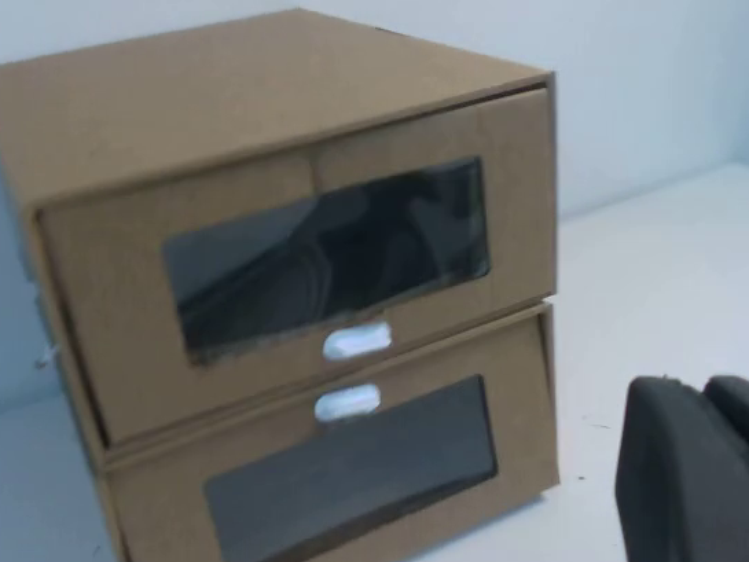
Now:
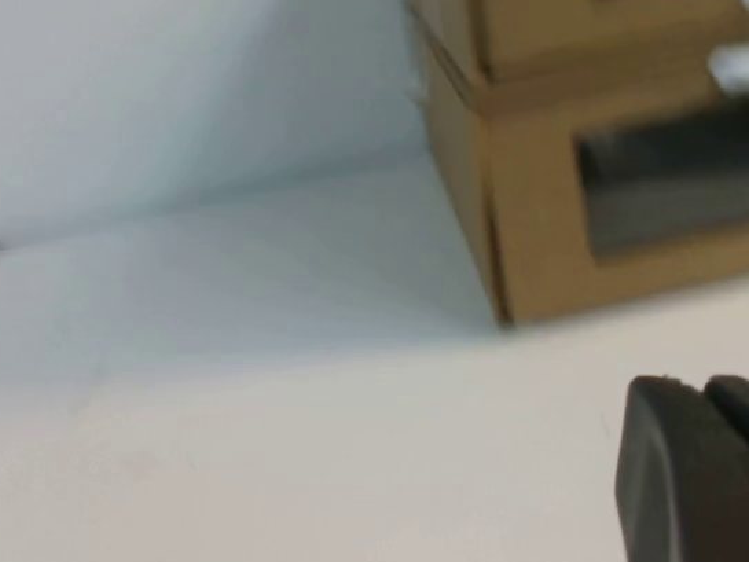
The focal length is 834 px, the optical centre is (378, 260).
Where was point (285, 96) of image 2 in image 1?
out of view
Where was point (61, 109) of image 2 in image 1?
out of view
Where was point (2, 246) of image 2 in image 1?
out of view
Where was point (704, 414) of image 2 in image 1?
on the gripper
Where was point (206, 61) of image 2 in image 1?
out of view
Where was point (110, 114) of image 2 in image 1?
out of view
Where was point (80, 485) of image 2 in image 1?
out of view
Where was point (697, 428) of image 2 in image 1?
on the gripper
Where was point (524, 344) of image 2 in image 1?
out of view
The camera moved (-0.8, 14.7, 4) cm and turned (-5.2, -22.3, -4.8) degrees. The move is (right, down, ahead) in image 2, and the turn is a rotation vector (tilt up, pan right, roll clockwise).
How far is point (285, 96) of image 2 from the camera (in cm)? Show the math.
In image 1: out of view, so can't triangulate
Depth ≈ 70.6 cm
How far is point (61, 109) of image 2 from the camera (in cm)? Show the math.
In image 1: out of view, so can't triangulate
Depth ≈ 69.5 cm
